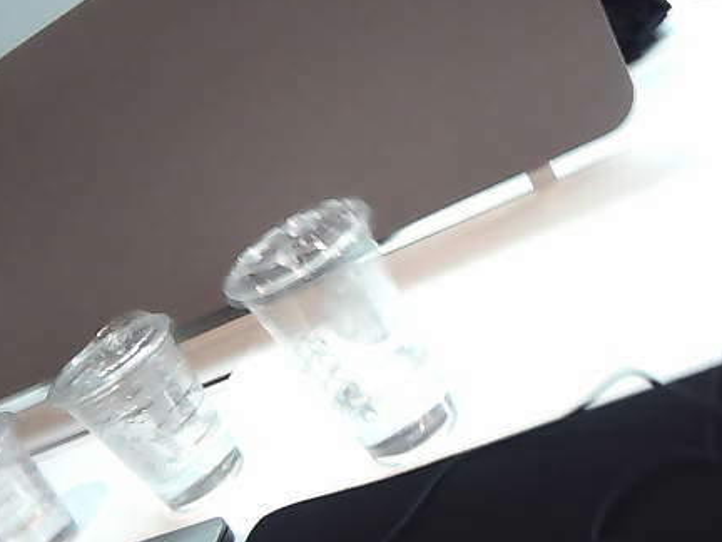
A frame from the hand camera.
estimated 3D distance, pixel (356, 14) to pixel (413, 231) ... 23 centimetres
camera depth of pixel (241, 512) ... 50 centimetres
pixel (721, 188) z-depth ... 53 centimetres
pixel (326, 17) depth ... 64 centimetres
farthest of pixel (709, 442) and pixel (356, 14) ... pixel (356, 14)
